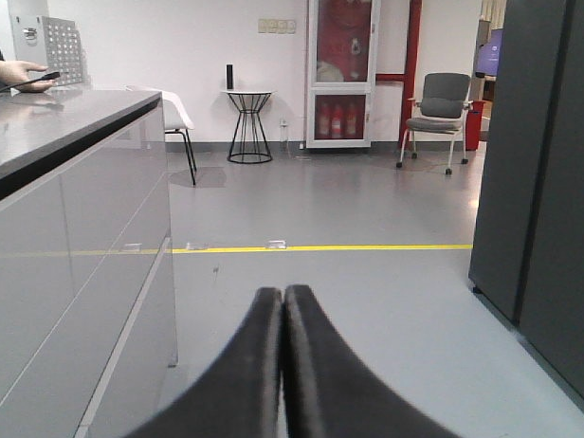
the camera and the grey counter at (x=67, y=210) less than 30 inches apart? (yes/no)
Yes.

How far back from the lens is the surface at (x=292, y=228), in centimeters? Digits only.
292.0

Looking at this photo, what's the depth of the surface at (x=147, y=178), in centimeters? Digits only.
114.3

